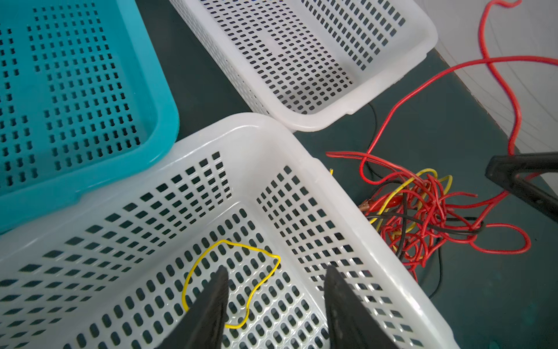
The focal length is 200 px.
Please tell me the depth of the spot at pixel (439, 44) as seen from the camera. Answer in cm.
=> 45.8
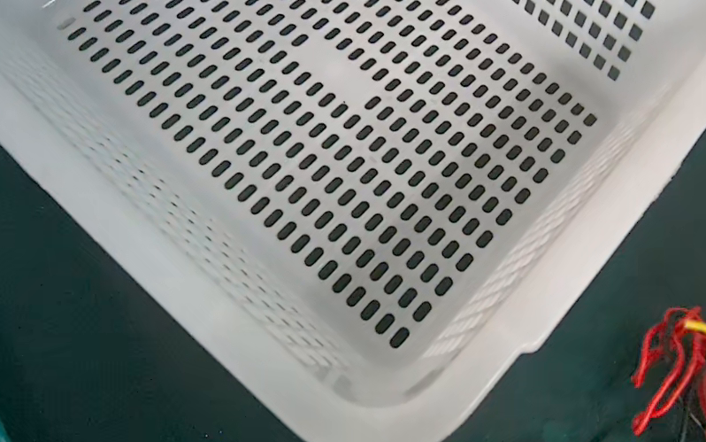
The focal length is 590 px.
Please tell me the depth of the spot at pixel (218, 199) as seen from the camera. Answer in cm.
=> 32.5
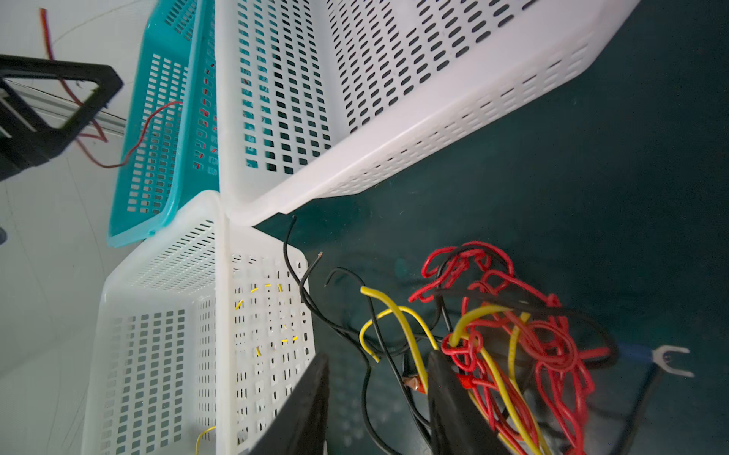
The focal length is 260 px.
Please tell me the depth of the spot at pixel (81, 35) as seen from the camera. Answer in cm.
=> 44.0
